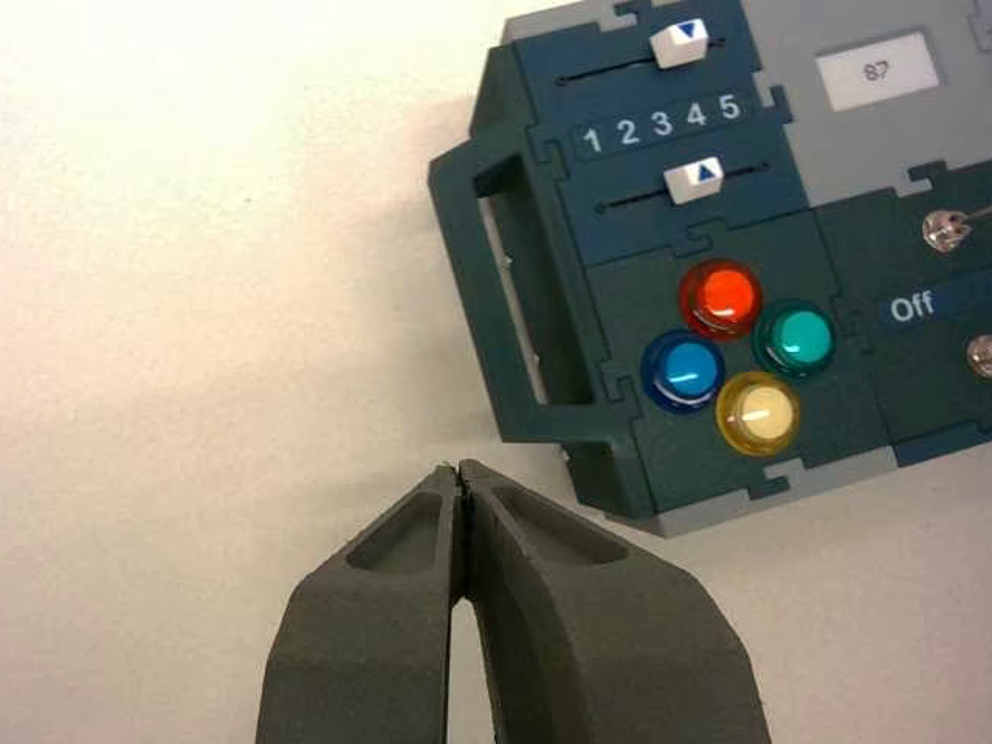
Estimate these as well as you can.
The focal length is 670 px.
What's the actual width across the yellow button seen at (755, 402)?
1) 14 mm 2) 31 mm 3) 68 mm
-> 2
